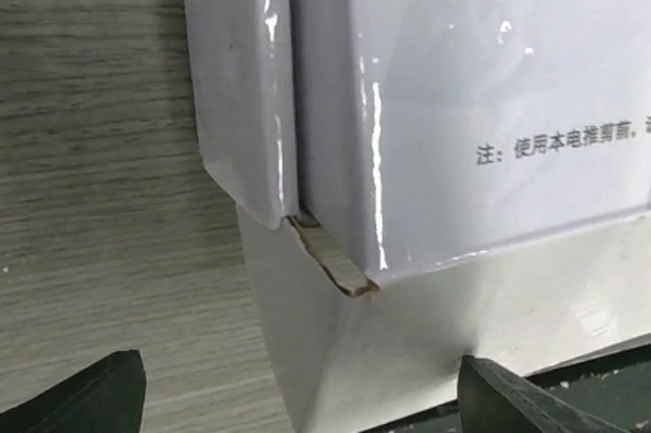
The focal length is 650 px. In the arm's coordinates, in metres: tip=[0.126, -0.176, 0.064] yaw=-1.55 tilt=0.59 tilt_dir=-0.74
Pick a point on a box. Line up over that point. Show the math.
Box: at (611, 120)
Where the gripper would land: (296, 369)
Offset right in the picture ≈ 0.058 m
Offset up in the picture ≈ 0.057 m
Picture right, in the arm's axes = (cos(yaw), sin(yaw)) = (cos(-1.55), sin(-1.55)) = (0.021, -1.000)
Picture up, in the arm's axes = (-sin(yaw), cos(yaw)) = (1.000, 0.021)
Move = offset right × picture right + offset up × picture up = 0.058 × (0.021, -1.000) + 0.057 × (1.000, 0.021) = (0.058, -0.057) m
New position = tip + move = (0.126, -0.176) + (0.058, -0.057) = (0.184, -0.233) m
Length of the move = √(0.058² + (-0.057)²) = 0.081 m
Already lined up (within 0.02 m)? 0.081 ≥ 0.02, so no
